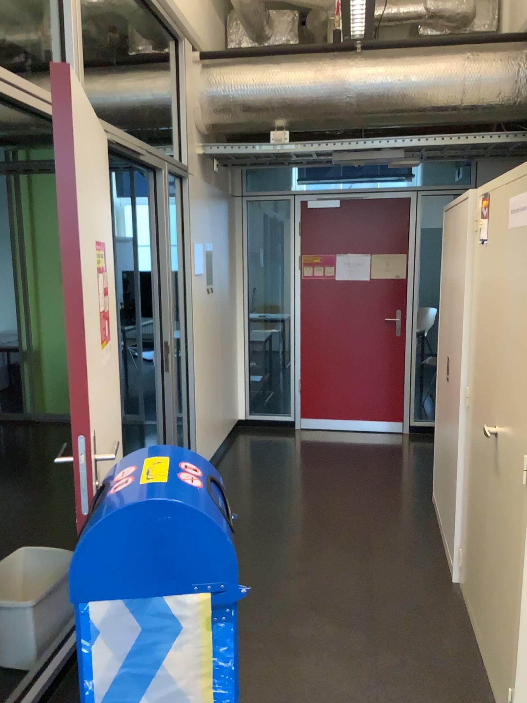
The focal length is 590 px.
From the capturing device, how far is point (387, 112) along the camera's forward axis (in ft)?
12.7

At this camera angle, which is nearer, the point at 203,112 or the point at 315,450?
the point at 203,112

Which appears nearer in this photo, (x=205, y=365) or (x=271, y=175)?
(x=205, y=365)

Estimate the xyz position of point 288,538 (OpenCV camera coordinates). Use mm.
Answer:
(147, 1106, 3342)

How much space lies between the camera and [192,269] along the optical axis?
3.87 m

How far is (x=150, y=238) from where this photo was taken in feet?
11.0

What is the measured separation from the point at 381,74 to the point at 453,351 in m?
1.81

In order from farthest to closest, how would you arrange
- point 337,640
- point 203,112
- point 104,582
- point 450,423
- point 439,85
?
point 203,112
point 439,85
point 450,423
point 337,640
point 104,582

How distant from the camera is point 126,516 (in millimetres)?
1295

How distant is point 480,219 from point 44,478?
2107 mm

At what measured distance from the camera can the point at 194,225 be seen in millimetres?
3932

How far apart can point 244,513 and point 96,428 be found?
1.98 m

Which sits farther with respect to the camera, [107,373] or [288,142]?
[288,142]

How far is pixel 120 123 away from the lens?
3928 mm

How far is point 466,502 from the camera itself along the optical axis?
255 centimetres

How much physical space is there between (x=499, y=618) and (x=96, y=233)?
191 cm

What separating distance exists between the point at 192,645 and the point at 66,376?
29.4 inches

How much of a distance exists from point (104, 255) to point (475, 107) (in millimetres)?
2827

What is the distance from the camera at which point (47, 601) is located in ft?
7.69

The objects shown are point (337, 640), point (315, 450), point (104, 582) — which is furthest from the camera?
point (315, 450)

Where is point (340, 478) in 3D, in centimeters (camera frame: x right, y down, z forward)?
(57, 98, 429)

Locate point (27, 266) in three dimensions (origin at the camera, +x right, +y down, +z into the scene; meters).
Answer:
(-0.91, -0.30, 2.27)

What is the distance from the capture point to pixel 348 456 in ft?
15.8
